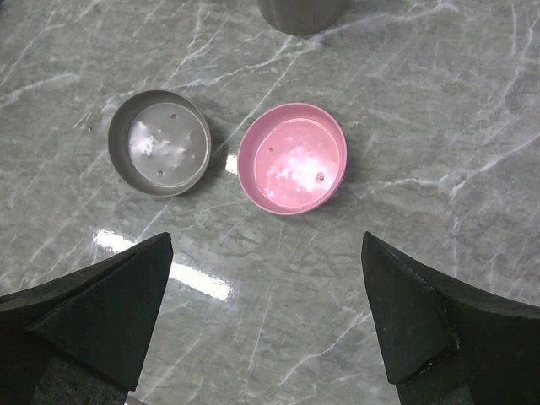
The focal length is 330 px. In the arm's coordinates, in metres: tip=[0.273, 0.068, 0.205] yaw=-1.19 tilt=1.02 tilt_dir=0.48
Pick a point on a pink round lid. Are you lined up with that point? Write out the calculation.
Pink round lid: pixel (293, 149)
Going straight down, the gripper lands at: (305, 243)
Gap right in the picture ≈ -0.010 m
Gap up in the picture ≈ 0.098 m
Picture right, in the arm's axes = (cos(yaw), sin(yaw)) = (cos(-1.19), sin(-1.19)) = (0.372, -0.928)
Picture up, in the arm's axes = (-sin(yaw), cos(yaw)) = (0.928, 0.372)
Move = gap right × picture right + gap up × picture up = -0.010 × (0.372, -0.928) + 0.098 × (0.928, 0.372) = (0.087, 0.046) m
New position = tip + move = (0.273, 0.068) + (0.087, 0.046) = (0.360, 0.114) m
Length of the move = √(0.087² + 0.046²) = 0.098 m
Lined up (within 0.02 m)? 0.098 ≥ 0.02, so no
